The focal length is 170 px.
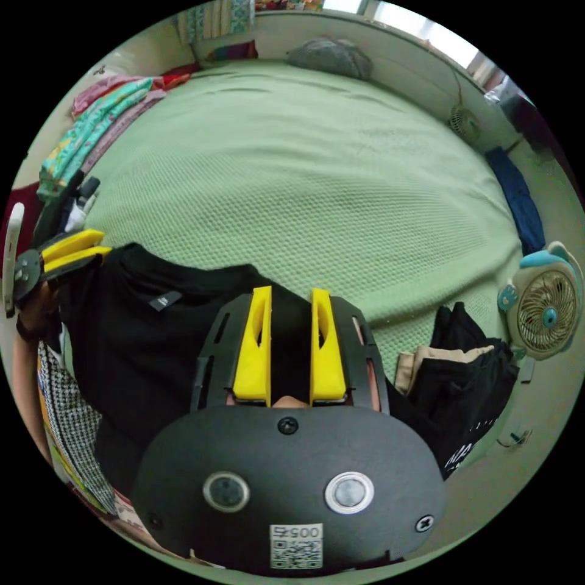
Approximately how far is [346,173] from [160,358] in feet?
1.06

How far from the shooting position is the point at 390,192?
19.6 cm

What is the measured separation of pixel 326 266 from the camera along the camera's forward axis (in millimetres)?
180

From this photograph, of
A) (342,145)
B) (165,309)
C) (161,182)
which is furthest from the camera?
(342,145)

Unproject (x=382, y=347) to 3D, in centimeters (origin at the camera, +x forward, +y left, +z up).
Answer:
(16.6, -9.6, -5.6)

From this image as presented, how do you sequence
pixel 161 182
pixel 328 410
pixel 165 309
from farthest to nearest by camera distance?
pixel 161 182, pixel 165 309, pixel 328 410

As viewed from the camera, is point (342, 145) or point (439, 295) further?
point (342, 145)

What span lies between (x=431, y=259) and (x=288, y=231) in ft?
0.64

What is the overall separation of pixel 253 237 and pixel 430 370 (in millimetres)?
234

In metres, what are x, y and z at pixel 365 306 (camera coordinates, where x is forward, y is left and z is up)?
(0.159, -0.071, -0.010)

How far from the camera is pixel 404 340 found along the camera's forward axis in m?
0.17

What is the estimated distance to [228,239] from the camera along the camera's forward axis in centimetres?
17.6

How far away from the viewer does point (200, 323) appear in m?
0.15

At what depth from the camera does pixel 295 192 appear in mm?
186

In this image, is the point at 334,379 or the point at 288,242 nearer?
the point at 334,379

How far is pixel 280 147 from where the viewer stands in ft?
0.64

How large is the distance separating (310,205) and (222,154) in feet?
0.53

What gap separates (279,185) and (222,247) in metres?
0.10

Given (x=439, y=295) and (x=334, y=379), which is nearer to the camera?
(x=334, y=379)

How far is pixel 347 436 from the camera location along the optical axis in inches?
1.61

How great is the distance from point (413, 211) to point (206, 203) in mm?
284

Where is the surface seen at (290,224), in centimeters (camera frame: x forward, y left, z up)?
(18.2, 0.5, 8.0)

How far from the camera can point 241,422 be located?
4.4 centimetres
